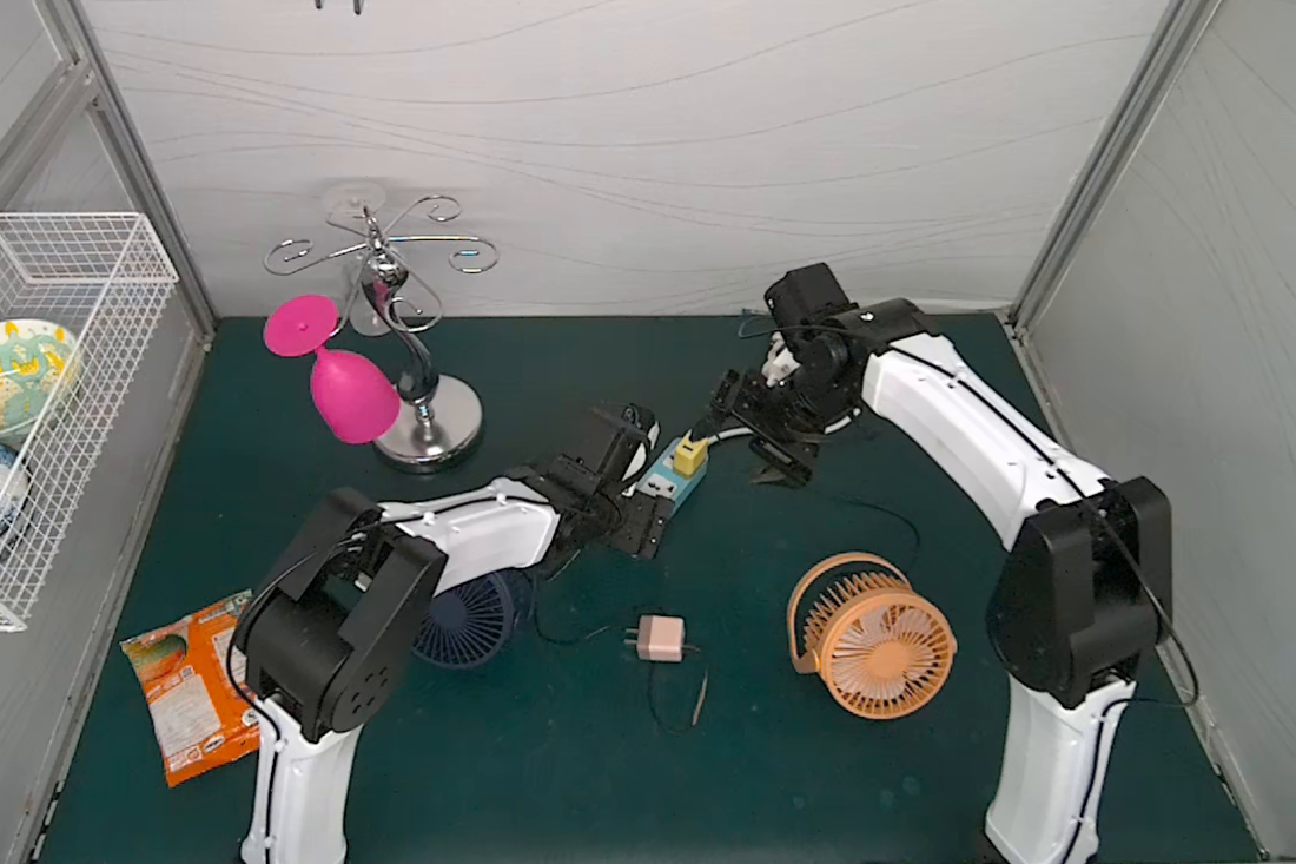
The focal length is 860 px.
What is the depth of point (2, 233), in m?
0.779
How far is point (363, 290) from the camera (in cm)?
92.4
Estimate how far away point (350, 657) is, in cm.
51.7
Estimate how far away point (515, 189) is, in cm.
111.3
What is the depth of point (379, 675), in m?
0.535
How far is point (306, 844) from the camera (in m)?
0.613
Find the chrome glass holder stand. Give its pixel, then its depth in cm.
(438, 419), 111.9 cm
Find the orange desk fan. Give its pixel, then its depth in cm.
(880, 646), 82.3 cm
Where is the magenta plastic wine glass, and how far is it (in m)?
(354, 398), 0.927 m
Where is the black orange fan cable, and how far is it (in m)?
(886, 508), 1.035 m
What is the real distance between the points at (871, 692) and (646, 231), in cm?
64.8
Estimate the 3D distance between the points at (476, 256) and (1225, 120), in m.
0.792
